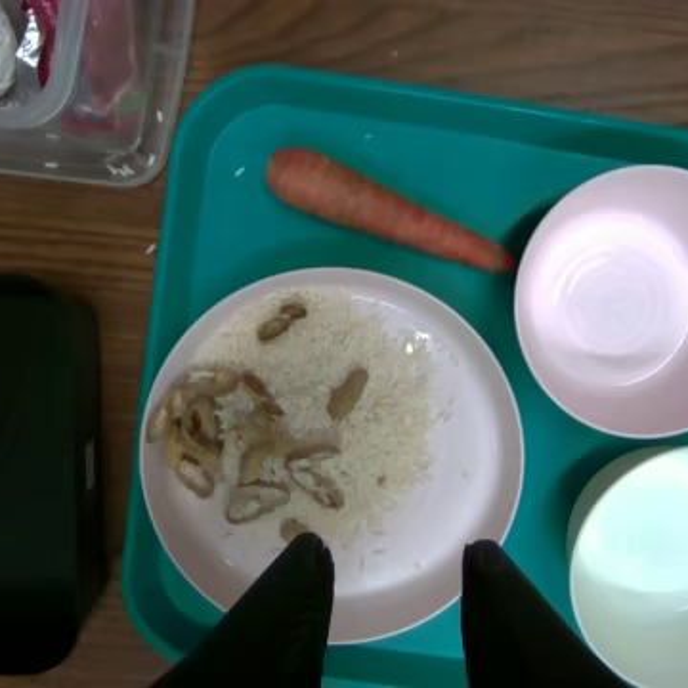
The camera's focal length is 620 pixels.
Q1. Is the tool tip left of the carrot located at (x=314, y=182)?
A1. no

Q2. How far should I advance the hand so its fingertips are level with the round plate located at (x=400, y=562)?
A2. 16.9 centimetres

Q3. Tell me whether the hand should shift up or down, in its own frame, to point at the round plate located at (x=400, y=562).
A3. down

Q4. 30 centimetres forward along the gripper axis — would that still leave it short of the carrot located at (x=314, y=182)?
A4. no

